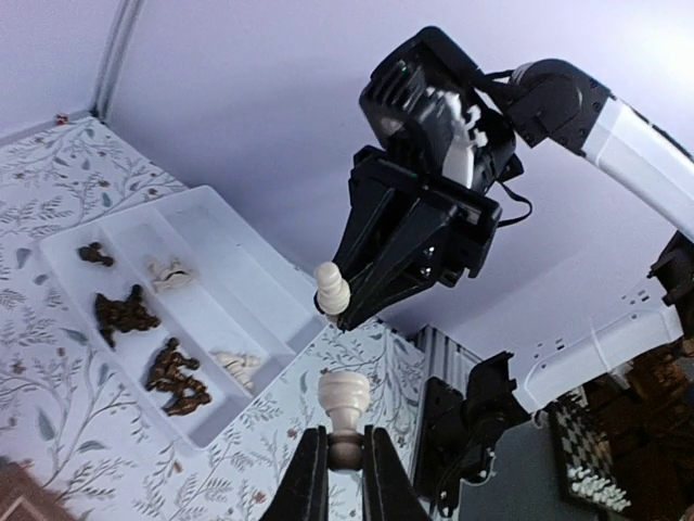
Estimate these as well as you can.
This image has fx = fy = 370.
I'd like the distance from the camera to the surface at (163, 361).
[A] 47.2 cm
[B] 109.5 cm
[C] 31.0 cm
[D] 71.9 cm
[C]
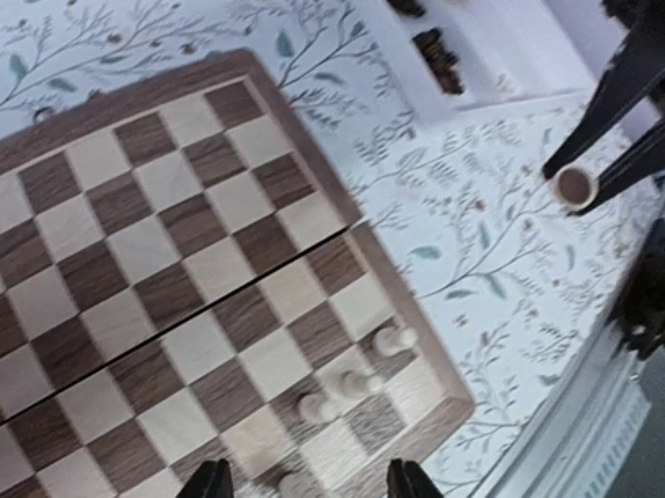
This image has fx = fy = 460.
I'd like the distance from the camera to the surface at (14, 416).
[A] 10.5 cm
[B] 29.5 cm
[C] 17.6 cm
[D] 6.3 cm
[C]
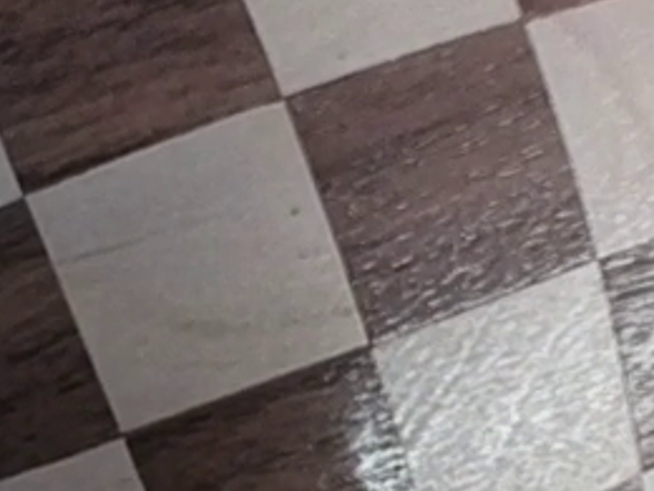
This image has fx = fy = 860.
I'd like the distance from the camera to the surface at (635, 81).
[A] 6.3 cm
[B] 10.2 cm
[B]
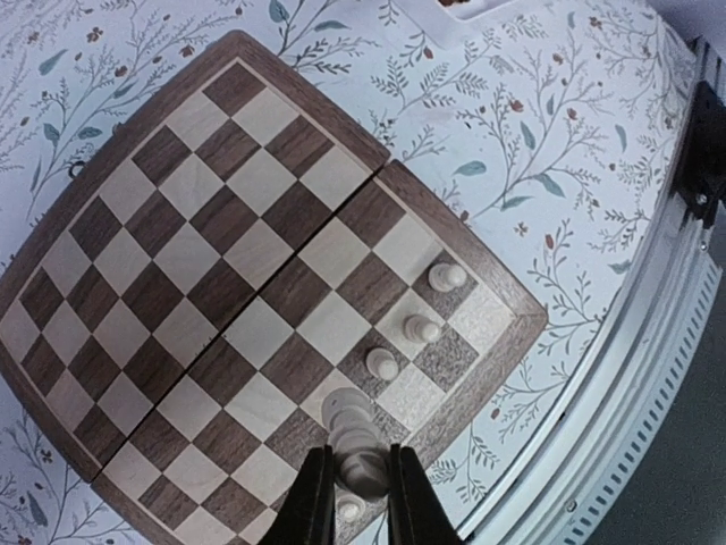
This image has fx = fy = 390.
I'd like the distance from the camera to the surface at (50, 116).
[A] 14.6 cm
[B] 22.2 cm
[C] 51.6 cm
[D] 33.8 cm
[B]
